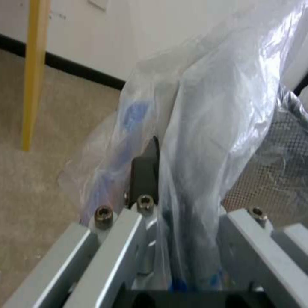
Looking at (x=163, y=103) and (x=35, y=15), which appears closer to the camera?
(x=163, y=103)

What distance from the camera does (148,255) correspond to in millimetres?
89

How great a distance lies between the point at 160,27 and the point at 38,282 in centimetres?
108.5

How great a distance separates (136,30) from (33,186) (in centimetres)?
71.0

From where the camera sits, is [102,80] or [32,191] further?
[102,80]

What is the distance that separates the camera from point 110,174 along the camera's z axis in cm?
13.6

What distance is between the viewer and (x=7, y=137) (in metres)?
0.66

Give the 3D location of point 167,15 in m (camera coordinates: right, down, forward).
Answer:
(0.064, -0.500, 1.003)

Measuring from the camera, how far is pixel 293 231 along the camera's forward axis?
8.0cm

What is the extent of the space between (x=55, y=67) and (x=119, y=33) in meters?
0.33

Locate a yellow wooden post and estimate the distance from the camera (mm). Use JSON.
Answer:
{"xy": [35, 72], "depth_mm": 562}

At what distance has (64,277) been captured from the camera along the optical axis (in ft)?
0.22

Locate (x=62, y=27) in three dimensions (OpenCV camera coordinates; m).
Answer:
(-0.411, -0.426, 0.917)

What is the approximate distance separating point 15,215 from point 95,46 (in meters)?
0.69

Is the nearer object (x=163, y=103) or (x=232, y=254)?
(x=232, y=254)

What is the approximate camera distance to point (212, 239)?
9.2 cm

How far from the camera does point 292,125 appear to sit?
176 mm

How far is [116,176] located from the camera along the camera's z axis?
13.4 cm
